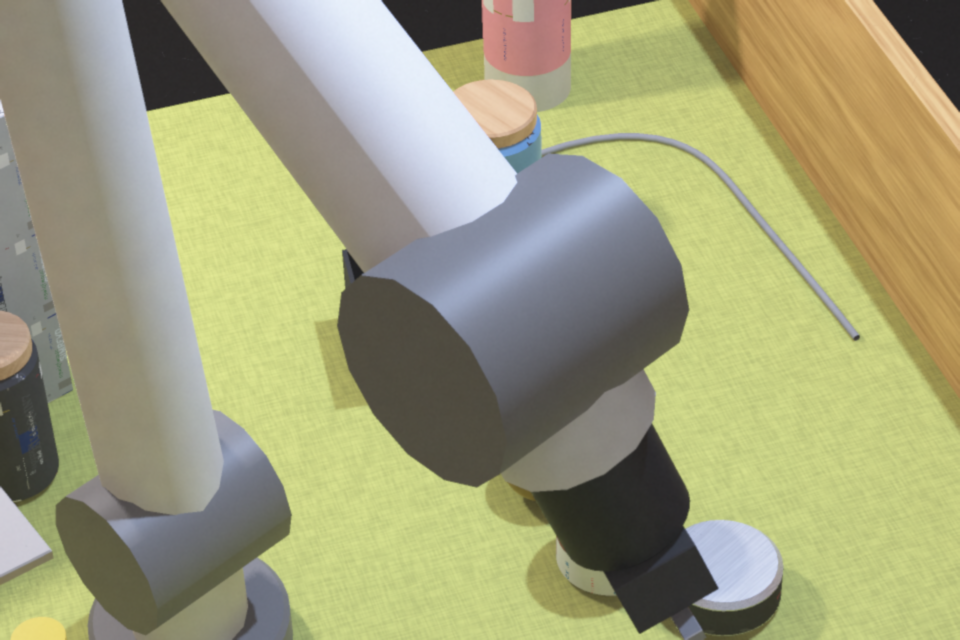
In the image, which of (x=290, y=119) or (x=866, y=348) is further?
(x=866, y=348)

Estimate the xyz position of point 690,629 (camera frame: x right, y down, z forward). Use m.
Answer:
(0.098, 0.144, 1.187)

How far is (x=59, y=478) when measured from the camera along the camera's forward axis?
6.238ft

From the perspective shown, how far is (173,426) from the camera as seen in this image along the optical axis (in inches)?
62.87

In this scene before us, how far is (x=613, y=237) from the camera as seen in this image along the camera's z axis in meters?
1.103

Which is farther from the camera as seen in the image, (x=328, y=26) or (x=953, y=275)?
(x=953, y=275)

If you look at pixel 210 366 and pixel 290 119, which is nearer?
pixel 290 119

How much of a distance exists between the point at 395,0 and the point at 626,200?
8.110ft

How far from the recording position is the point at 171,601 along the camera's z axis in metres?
1.640

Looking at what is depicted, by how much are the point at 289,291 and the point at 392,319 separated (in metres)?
0.965

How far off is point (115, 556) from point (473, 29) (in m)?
1.946

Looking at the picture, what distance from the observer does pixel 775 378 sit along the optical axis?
196.0 cm

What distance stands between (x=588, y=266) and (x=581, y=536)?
0.148m

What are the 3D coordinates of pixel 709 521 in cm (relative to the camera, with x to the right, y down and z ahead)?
(16.3, 14.3, 180.3)

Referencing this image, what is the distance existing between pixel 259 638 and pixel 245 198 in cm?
51.8

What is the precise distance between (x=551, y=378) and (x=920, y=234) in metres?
0.913

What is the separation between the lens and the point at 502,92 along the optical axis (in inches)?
80.04

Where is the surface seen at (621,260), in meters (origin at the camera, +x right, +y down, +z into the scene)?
(0.061, -0.026, 1.102)

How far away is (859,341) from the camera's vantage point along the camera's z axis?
198.8 cm

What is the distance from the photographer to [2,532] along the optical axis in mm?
1449

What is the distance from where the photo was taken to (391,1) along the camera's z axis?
3.547 meters
